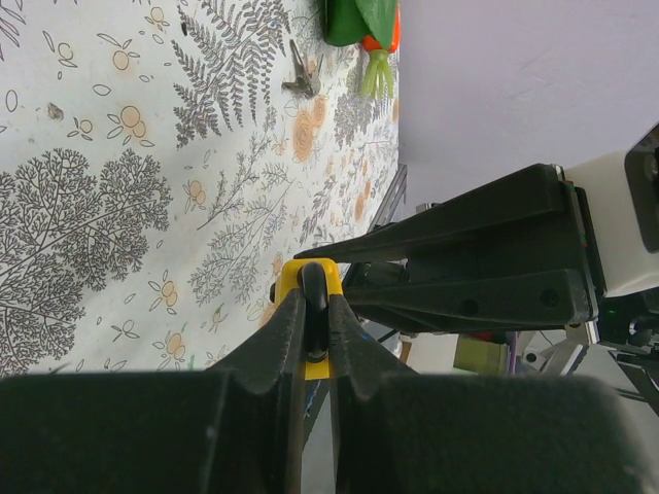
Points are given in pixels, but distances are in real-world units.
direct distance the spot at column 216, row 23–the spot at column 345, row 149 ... 10.2 inches
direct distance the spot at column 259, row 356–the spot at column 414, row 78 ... 27.5 inches
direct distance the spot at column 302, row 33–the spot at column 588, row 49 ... 19.0 inches
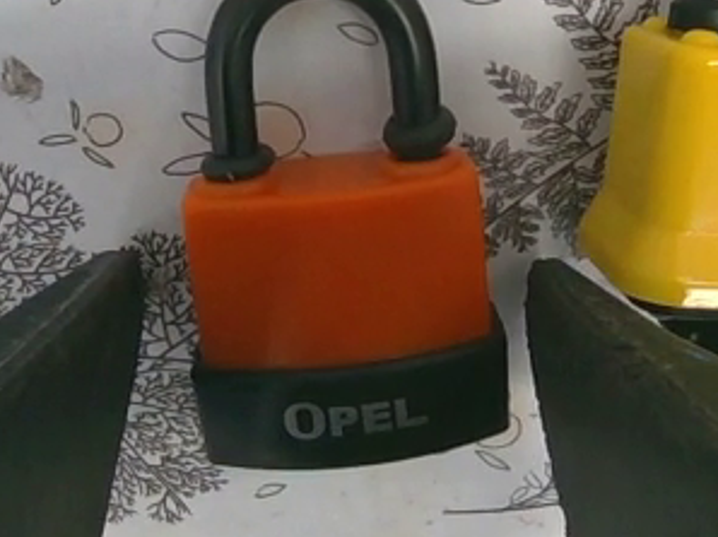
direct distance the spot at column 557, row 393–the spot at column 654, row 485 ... 1.5 inches
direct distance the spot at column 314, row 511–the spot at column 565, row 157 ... 3.1 inches
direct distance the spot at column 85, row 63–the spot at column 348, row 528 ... 3.8 inches
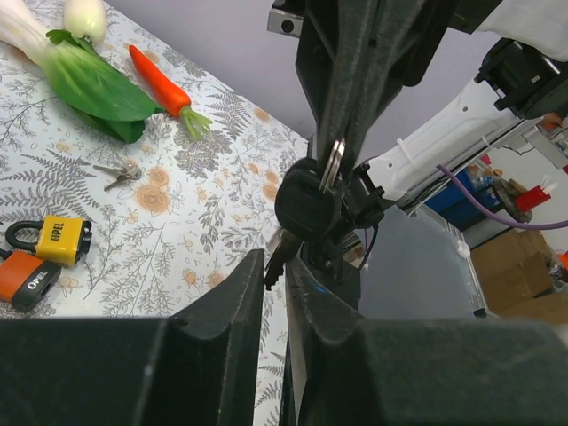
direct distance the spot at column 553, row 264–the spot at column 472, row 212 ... 23.7 inches
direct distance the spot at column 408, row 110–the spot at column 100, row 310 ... 27.5 inches
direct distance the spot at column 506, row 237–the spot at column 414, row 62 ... 97.9 inches
